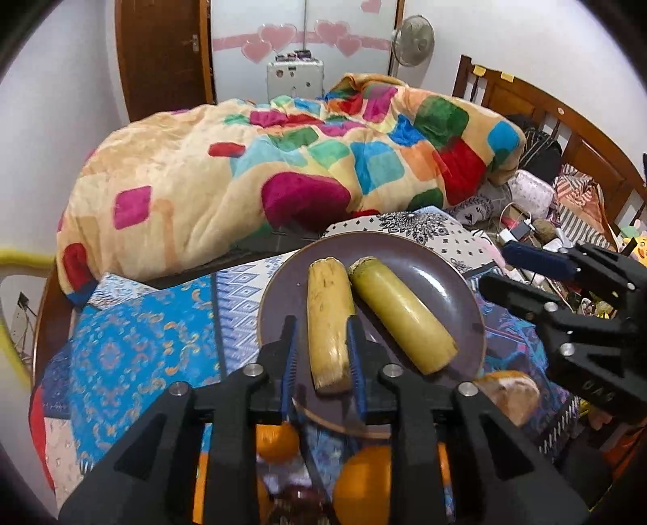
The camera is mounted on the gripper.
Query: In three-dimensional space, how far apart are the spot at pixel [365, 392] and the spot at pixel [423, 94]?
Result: Straight line: 76.7 centimetres.
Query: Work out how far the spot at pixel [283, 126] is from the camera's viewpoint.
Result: Maybe 68.4 centimetres.
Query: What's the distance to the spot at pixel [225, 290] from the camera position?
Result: It's 22.9 centimetres away.
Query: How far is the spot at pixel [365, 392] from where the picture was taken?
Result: The camera is 7.2 centimetres from the spot at pixel [365, 392].
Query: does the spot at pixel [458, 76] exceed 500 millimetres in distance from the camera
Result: Yes.
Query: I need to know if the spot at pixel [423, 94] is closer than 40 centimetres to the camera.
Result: No.
